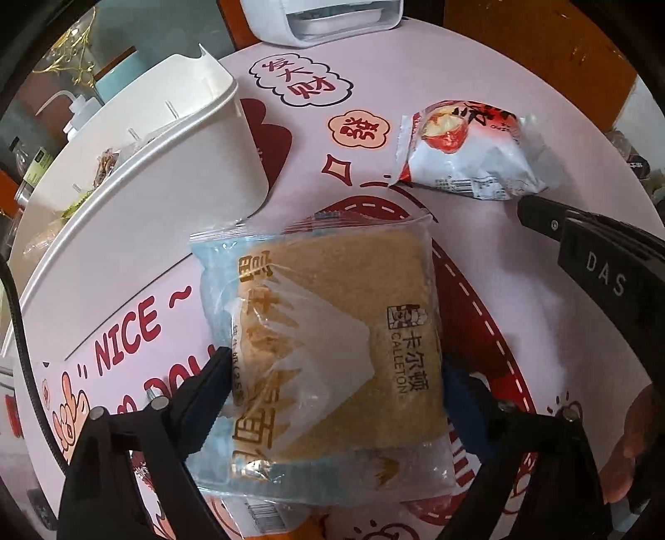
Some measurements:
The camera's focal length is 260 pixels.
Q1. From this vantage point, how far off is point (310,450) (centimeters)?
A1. 8.1 centimeters

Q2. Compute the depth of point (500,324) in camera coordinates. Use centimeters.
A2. 11.9 centimeters

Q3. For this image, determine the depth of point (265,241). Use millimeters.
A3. 118 millimeters

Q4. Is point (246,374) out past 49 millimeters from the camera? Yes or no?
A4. Yes

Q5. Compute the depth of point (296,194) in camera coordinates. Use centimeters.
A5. 16.2 centimeters

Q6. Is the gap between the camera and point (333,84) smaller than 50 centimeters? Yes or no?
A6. Yes

